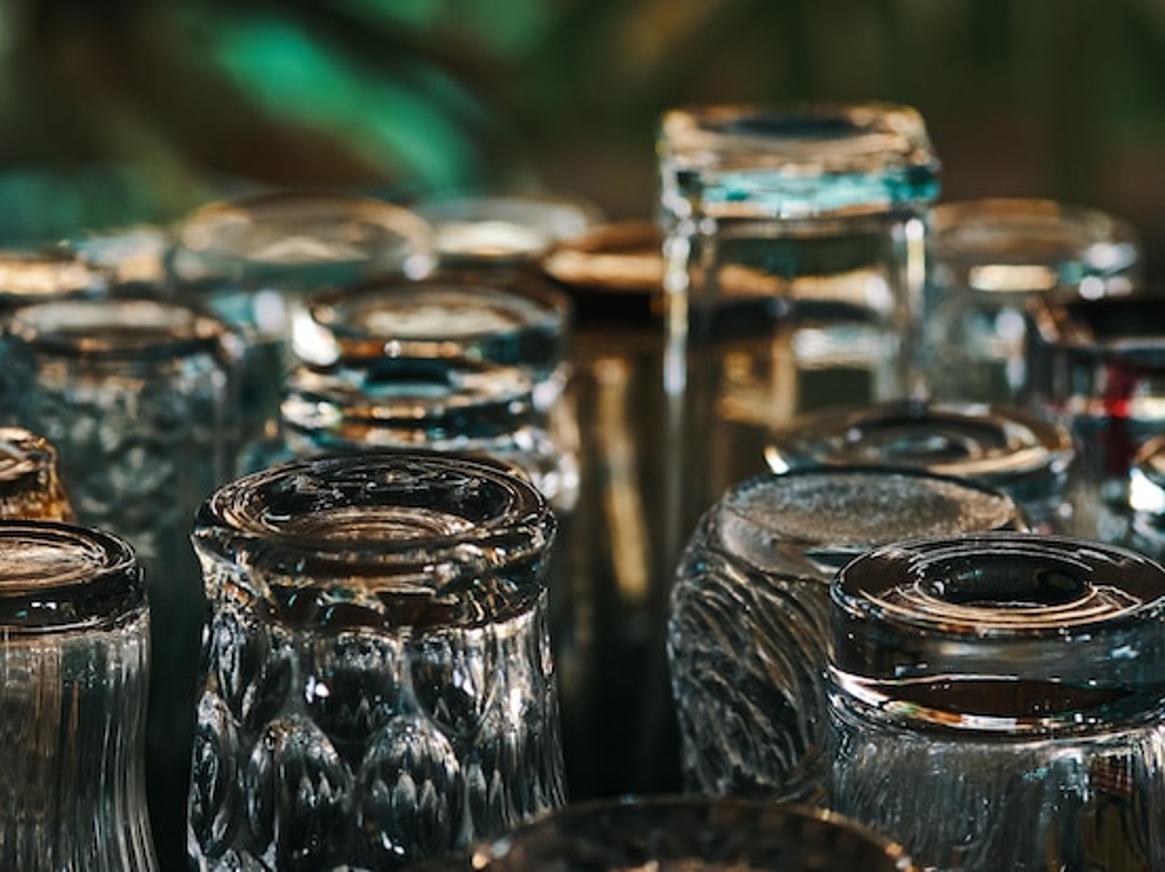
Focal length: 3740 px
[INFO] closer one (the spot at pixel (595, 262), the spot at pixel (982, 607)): the spot at pixel (982, 607)
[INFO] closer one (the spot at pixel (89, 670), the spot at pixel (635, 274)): the spot at pixel (89, 670)
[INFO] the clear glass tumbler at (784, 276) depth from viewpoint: 878 mm
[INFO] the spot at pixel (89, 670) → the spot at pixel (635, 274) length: 376 mm
